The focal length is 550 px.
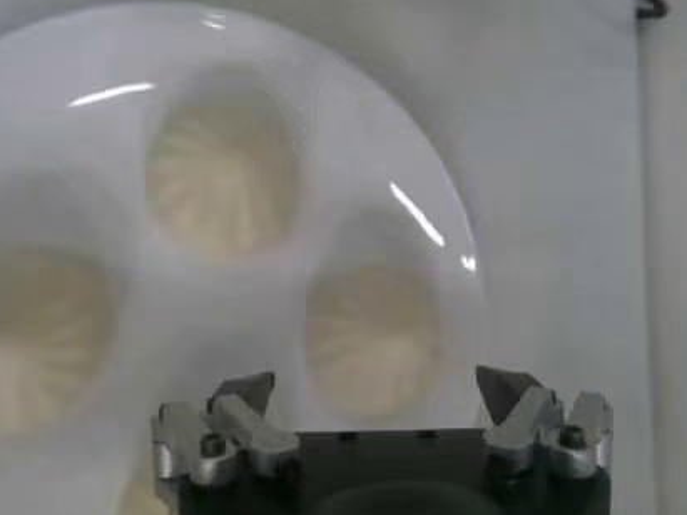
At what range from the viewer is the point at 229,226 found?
0.304 m

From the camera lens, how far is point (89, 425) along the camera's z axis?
26.8cm

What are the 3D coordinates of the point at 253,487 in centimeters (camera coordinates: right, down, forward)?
(-2.4, 6.2, 14.8)

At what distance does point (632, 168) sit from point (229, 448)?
39.4cm

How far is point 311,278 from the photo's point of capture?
1.038 feet

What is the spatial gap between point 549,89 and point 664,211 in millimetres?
134

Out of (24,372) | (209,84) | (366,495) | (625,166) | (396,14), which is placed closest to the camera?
(366,495)

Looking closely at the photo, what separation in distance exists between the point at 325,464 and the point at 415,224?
0.666 feet

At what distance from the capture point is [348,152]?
1.067 ft

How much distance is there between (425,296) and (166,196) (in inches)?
6.24

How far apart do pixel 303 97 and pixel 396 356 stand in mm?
160

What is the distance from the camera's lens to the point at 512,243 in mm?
376

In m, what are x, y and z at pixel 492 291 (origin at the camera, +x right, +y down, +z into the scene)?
(0.100, 0.023, 0.366)

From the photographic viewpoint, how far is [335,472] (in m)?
0.149

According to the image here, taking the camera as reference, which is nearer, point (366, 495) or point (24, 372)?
point (366, 495)

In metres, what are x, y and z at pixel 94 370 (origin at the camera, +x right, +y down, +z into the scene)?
(-0.121, 0.055, 0.271)

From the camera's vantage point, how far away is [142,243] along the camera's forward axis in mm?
288

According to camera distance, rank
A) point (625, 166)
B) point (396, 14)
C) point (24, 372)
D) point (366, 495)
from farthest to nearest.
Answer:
point (625, 166) → point (396, 14) → point (24, 372) → point (366, 495)

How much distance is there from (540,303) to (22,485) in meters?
0.319

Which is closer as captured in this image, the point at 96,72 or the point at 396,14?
the point at 96,72

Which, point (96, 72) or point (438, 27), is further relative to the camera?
point (438, 27)

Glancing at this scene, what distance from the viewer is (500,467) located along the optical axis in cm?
15.1

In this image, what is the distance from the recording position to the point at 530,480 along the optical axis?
15.0 centimetres
